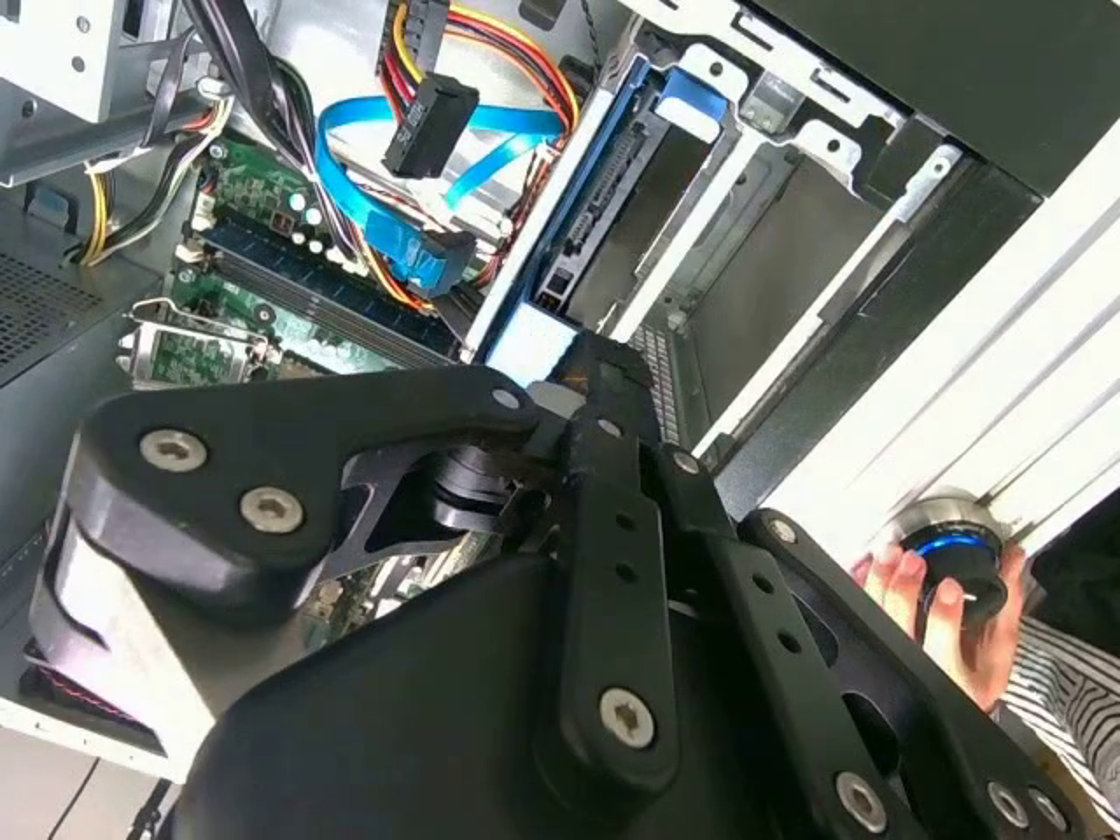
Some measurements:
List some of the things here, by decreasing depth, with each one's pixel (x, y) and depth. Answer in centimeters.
1. green motherboard: [303, 349]; 38.3 cm
2. green motherboard: [251, 181]; 33.4 cm
3. multicolored wire bundle: [179, 163]; 32.7 cm
4. blue ribbon cable: [385, 230]; 16.2 cm
5. black power connector: [434, 121]; 15.6 cm

